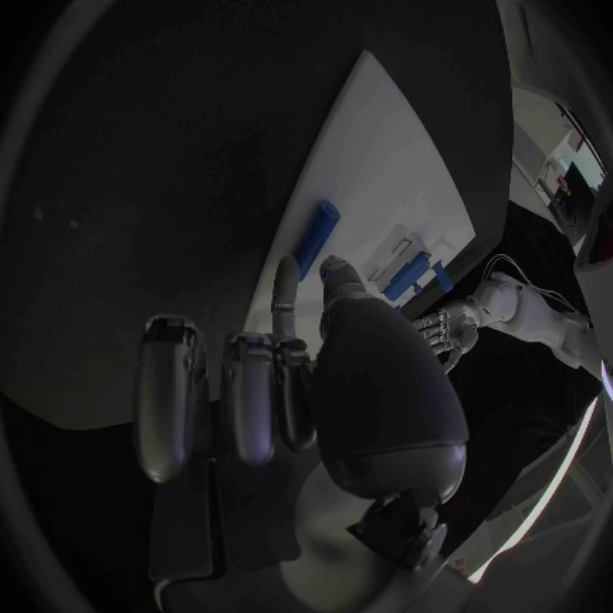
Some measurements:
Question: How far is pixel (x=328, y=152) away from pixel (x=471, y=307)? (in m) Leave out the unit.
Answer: 0.434

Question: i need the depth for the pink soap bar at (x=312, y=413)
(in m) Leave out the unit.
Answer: Pink soap bar not visible.

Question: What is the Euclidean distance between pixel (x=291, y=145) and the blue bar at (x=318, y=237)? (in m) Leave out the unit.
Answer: 0.051

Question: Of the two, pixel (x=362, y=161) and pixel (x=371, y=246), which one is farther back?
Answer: pixel (x=371, y=246)

